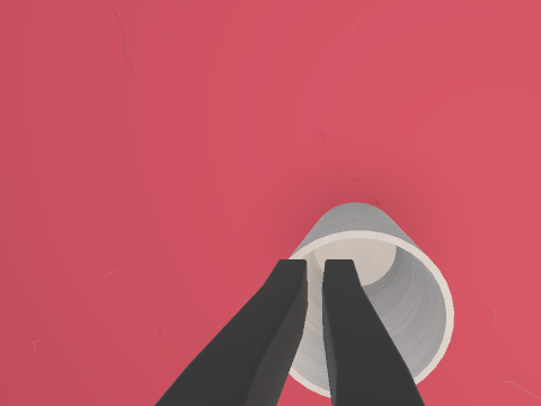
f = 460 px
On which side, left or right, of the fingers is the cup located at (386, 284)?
Right.
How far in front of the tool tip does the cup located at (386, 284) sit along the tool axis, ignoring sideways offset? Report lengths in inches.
3.7 inches.
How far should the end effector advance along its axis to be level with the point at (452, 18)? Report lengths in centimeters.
10.7 centimeters.
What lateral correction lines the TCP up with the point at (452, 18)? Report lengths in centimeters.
Right by 6.4 centimeters.
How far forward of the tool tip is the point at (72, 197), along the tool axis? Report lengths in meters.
0.109 meters.
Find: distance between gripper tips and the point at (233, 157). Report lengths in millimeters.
123 millimeters.
